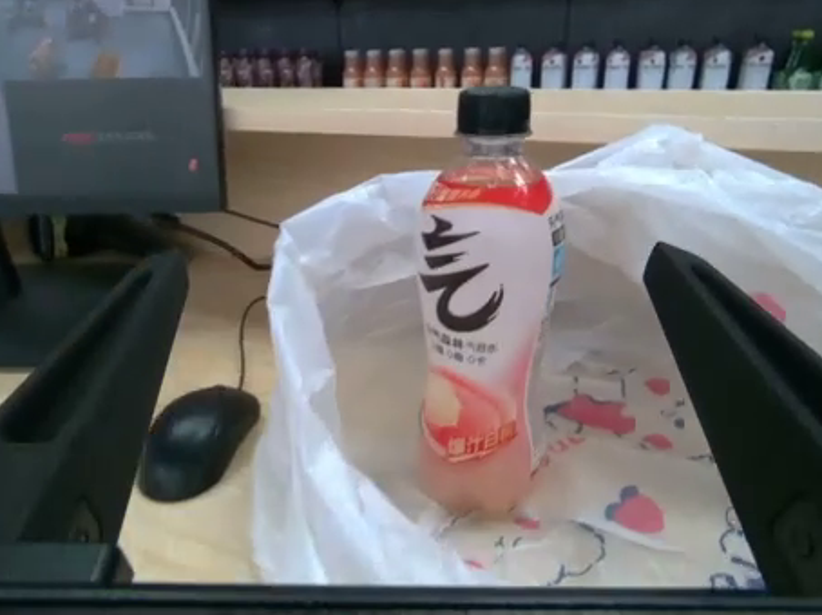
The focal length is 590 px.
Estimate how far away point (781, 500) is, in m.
0.081
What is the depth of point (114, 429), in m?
0.087
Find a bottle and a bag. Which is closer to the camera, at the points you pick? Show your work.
Bottle: at (491, 243), depth: about 24.3 cm
Bag: at (623, 523), depth: about 30.4 cm
Comparison: 24.3 < 30.4
Closer to the camera: bottle
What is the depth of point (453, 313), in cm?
26.3
